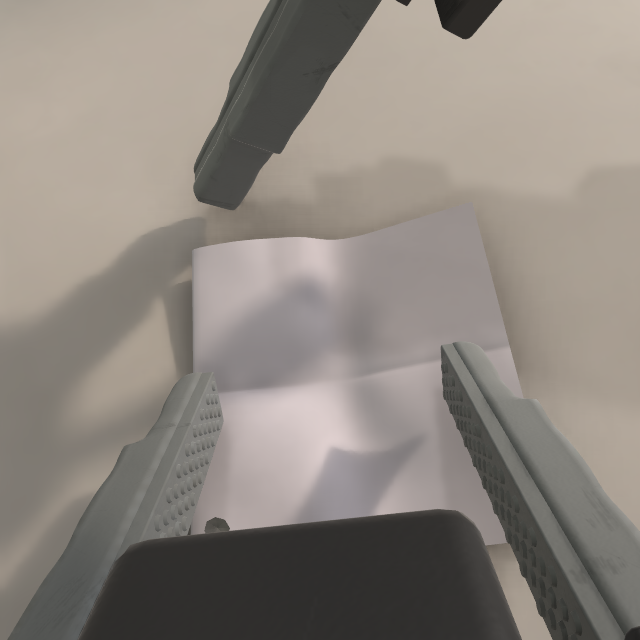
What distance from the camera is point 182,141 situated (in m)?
0.256

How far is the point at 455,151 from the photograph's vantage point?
0.238 m

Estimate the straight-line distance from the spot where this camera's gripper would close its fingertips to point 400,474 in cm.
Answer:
3.6

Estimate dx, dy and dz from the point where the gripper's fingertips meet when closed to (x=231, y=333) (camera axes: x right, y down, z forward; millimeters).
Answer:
(-34, -14, 30)

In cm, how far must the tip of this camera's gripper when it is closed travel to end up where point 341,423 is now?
2.3

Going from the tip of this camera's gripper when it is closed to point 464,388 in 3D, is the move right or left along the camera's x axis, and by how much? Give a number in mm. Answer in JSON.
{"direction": "right", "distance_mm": 32}

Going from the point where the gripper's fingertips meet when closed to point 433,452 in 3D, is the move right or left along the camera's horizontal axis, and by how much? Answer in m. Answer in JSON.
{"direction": "right", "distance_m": 0.032}

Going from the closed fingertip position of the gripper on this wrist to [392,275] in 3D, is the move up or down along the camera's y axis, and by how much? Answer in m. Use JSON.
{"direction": "up", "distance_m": 0.034}

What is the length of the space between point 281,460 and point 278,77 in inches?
4.47

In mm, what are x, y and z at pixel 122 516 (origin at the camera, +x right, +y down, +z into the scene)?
(-36, 36, 104)

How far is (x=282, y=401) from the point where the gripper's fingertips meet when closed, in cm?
2.7

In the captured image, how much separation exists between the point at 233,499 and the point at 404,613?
142 millimetres

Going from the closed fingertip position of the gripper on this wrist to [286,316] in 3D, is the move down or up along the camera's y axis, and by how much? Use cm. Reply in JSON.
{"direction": "up", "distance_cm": 2.0}

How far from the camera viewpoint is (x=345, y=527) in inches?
1.86

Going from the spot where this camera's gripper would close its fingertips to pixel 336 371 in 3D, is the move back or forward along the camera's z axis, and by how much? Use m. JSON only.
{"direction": "forward", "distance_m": 0.026}

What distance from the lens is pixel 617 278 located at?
0.667ft

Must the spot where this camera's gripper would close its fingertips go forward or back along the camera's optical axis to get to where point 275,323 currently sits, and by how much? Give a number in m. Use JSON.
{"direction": "forward", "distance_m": 0.030}

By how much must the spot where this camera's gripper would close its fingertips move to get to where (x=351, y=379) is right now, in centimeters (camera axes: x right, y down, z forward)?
(0.8, 0.1, 2.4)

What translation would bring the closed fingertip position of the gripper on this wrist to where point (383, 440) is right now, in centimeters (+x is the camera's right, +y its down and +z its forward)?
(1.7, 1.9, 1.2)
